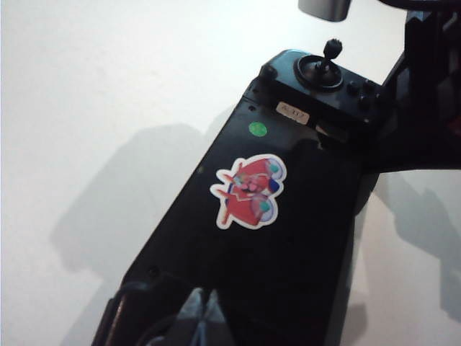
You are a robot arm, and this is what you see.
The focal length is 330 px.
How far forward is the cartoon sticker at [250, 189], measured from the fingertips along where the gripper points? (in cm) About 6.9 cm, forward only.
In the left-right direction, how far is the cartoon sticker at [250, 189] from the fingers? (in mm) 15 mm right, more or less.
